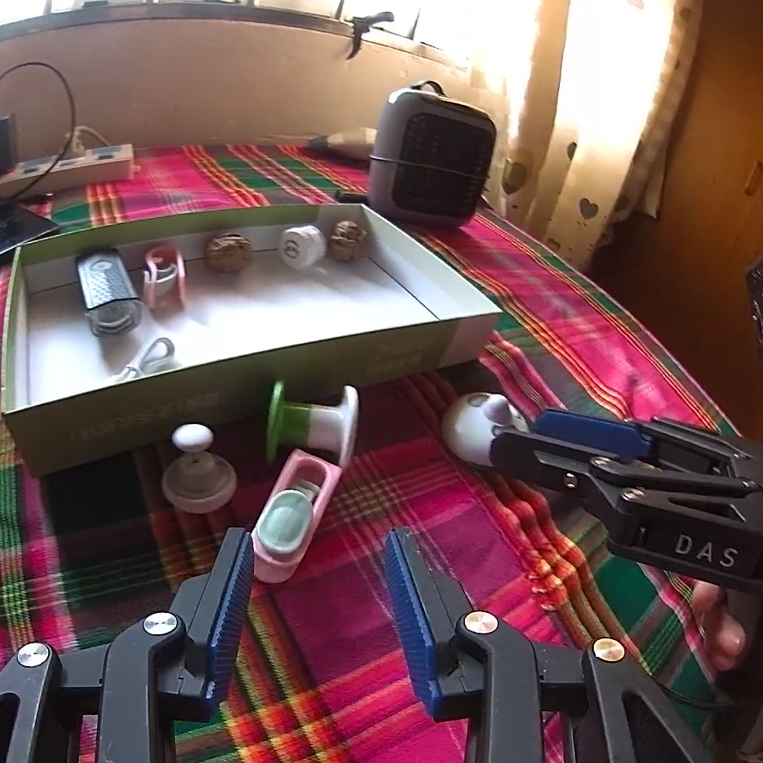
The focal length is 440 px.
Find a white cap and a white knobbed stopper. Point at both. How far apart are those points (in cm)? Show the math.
White cap: at (303, 245), depth ≈ 25.8 cm
White knobbed stopper: at (197, 475), depth ≈ 14.3 cm
Difference in the image plane ≈ 13.5 cm
Depth difference = 25.8 − 14.3 = 11.5 cm
Total distance = √(difference in the image plane² + depth difference²) = √(13.5² + 11.5²) = 17.7 cm
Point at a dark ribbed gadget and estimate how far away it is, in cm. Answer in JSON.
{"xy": [105, 291], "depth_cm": 18.8}
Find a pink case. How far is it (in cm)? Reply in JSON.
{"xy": [294, 519], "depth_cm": 13.1}
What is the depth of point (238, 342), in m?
0.21
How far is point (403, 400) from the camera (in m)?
0.21
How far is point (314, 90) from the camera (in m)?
0.51
